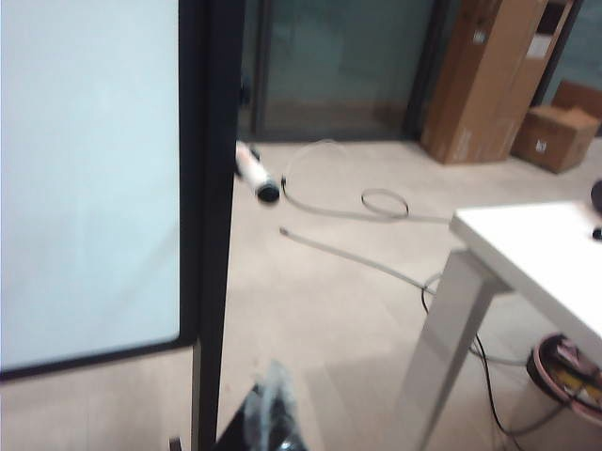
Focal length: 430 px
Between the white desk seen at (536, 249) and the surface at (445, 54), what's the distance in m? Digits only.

2.40

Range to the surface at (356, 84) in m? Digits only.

2.49

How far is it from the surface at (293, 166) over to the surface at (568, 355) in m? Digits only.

1.58

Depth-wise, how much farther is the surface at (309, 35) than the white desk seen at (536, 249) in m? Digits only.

1.77

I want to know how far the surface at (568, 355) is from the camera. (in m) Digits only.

1.01

